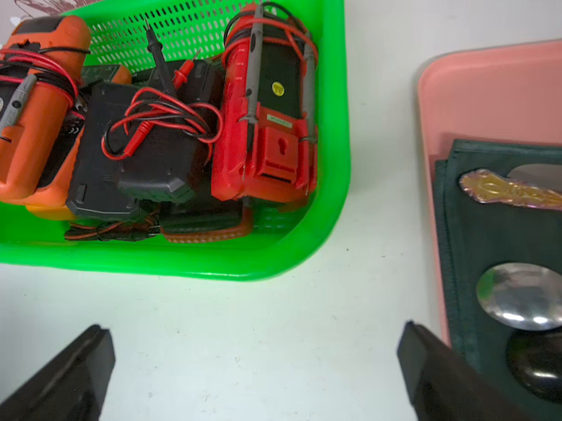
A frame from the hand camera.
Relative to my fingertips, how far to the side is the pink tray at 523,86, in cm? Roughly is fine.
23 right
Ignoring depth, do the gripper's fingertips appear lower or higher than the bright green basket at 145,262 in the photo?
lower
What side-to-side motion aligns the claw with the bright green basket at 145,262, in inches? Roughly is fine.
3 left
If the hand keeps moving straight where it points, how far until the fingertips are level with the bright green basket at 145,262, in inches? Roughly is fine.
3
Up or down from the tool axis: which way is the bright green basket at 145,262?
down
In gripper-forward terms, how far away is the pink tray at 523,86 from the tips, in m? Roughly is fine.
0.20
